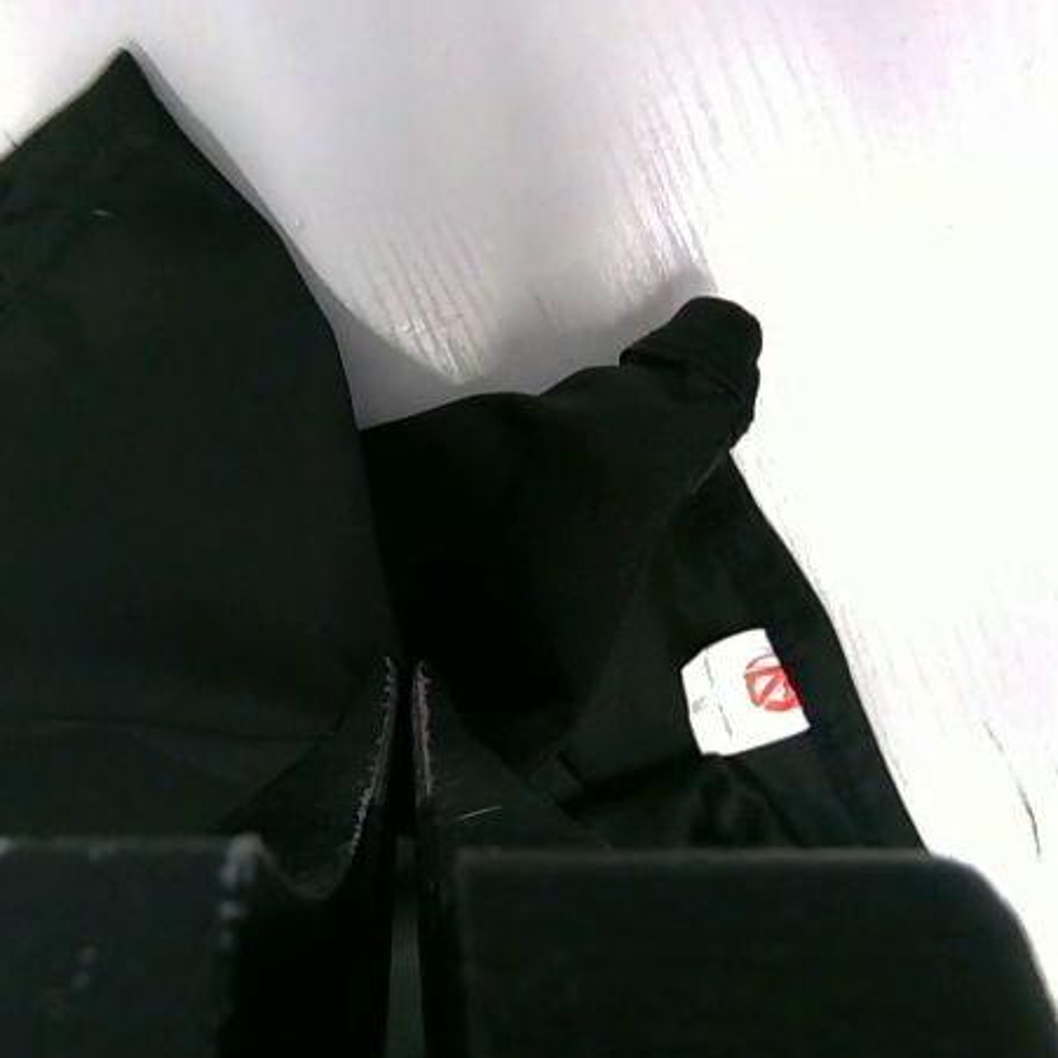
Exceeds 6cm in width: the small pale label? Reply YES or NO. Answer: NO
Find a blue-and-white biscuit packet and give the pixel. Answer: There isn't a blue-and-white biscuit packet in this view.
